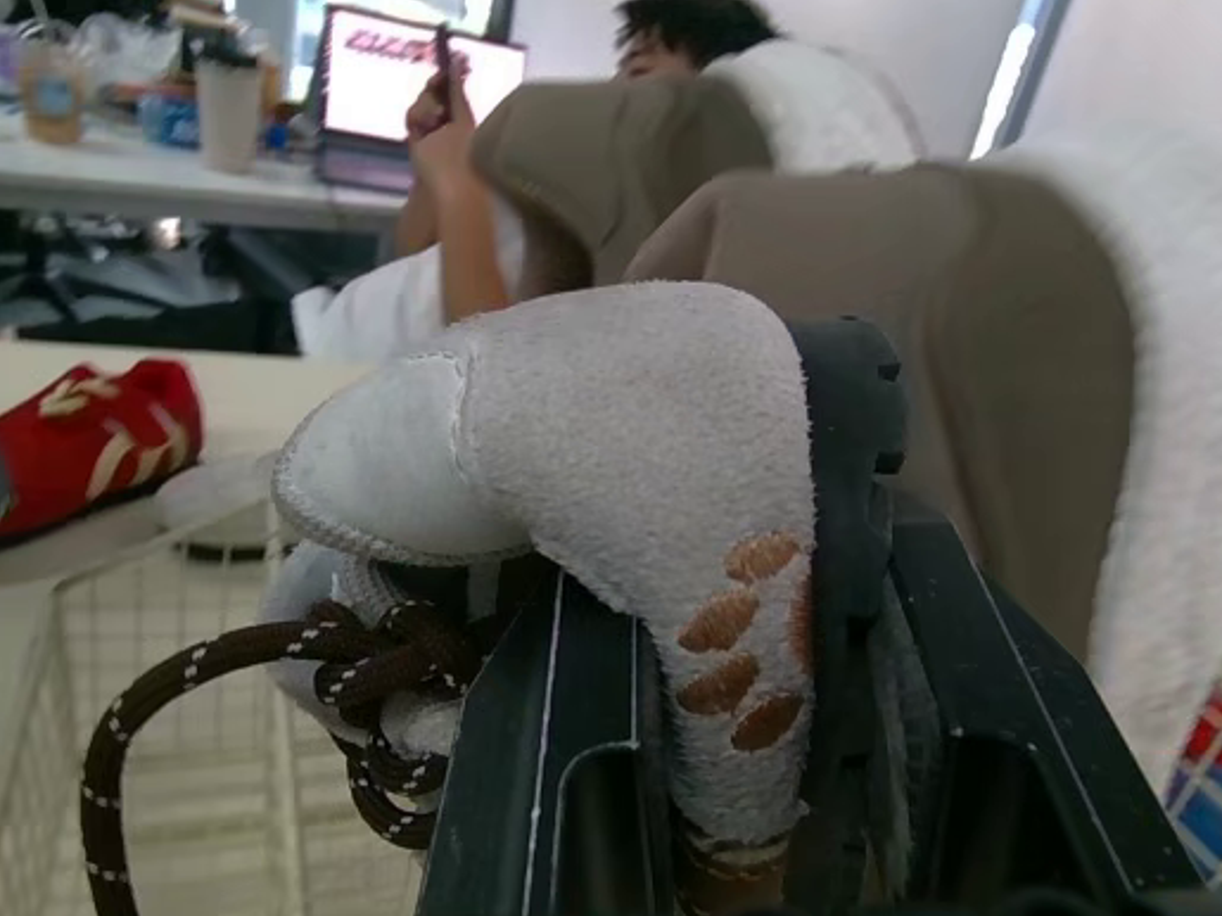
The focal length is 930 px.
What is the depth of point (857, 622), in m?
0.07
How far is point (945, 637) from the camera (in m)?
0.07
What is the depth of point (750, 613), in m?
0.07
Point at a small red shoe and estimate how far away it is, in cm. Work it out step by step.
Location: (96, 437)
Edges: (29, 399), (75, 519)
Span in the image = sqrt((75 - 29)^2 + (519 - 399)^2) = 129 px
Actual span: about 6.9 cm
Distance = focal length * actual span / span in the image = 930 * 6.9 / 129 = 49.7 cm
